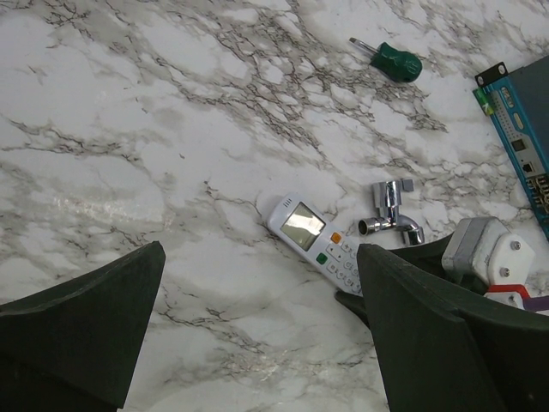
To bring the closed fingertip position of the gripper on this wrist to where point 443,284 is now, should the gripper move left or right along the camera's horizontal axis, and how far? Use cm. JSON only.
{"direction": "right", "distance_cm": 5.5}

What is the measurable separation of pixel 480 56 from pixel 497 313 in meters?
0.57

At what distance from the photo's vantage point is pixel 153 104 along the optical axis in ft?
1.04

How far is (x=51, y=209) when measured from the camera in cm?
27.4

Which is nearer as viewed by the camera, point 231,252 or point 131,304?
point 131,304

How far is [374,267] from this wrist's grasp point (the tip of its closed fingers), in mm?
48

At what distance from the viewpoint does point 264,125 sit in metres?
0.36

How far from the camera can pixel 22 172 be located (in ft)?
0.89

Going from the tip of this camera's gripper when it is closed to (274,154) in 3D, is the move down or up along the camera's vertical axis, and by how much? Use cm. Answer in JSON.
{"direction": "up", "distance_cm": 7.7}

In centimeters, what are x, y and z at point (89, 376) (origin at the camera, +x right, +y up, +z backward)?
(-5.2, -4.6, -9.2)

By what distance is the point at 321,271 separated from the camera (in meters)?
0.34

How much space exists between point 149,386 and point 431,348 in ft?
0.89

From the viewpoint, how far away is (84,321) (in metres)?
0.09

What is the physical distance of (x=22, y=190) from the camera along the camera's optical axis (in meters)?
0.27

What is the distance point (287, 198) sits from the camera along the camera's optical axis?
0.33 m

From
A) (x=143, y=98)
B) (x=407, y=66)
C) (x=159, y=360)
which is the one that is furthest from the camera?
(x=407, y=66)

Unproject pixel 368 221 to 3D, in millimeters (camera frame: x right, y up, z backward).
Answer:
(100, -13, -366)

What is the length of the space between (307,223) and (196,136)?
0.454 feet

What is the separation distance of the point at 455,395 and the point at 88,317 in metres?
0.10

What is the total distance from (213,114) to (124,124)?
0.08 metres

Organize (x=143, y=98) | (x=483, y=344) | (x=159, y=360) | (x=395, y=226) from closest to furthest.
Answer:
1. (x=483, y=344)
2. (x=159, y=360)
3. (x=143, y=98)
4. (x=395, y=226)

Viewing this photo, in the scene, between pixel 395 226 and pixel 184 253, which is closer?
pixel 184 253

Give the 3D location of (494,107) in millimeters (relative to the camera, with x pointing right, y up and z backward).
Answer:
(317, 149, -483)

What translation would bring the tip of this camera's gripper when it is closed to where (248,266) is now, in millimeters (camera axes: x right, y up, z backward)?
(-21, -36, -179)

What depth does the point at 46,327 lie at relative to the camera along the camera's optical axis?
2.90 inches

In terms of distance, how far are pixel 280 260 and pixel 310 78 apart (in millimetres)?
211

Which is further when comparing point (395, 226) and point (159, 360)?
point (395, 226)
